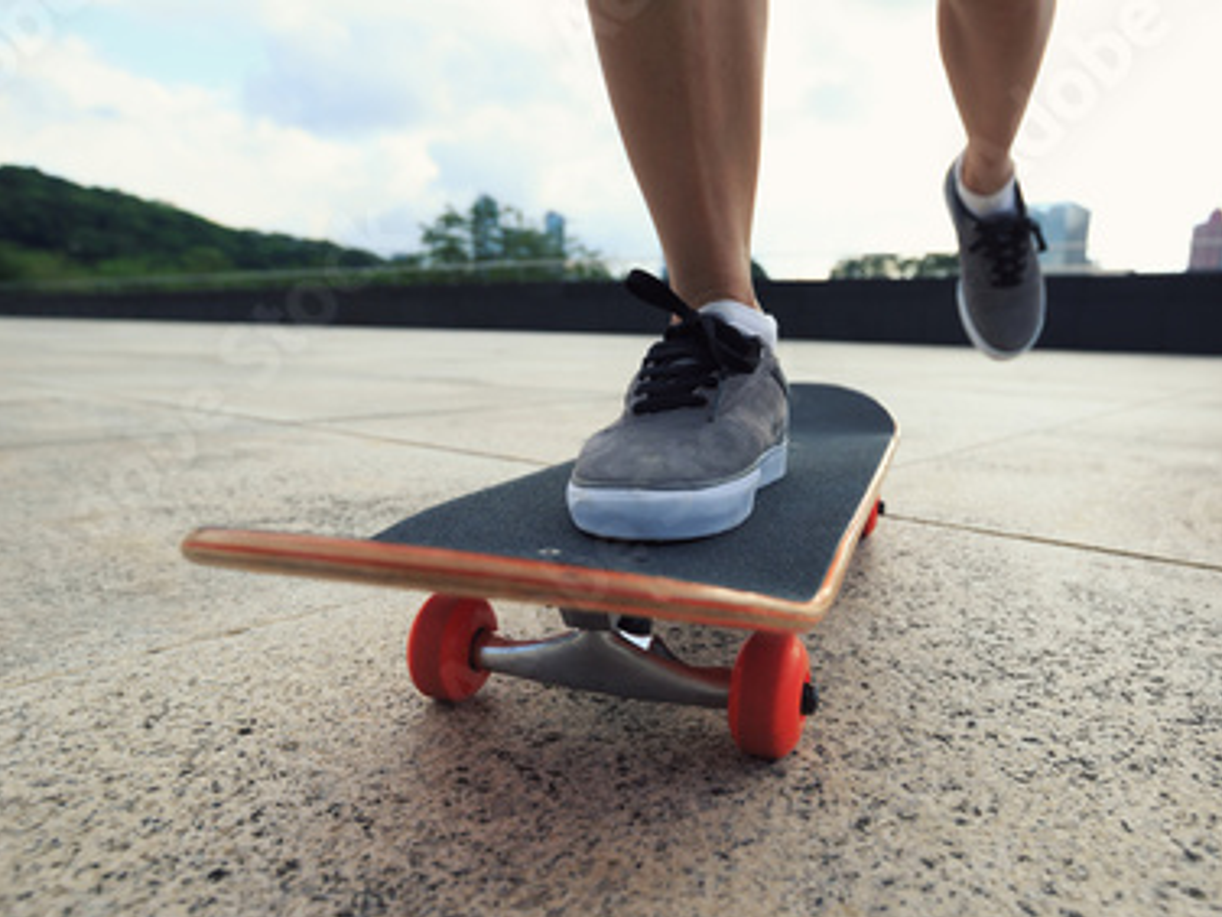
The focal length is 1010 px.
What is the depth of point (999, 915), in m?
0.351
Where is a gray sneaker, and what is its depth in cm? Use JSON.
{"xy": [687, 434], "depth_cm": 54.4}
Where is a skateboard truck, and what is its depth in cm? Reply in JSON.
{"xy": [615, 668], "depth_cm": 47.1}
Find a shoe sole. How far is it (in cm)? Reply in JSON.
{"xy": [671, 505], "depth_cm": 50.6}
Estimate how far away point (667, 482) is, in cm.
50.5
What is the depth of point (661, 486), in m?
0.503
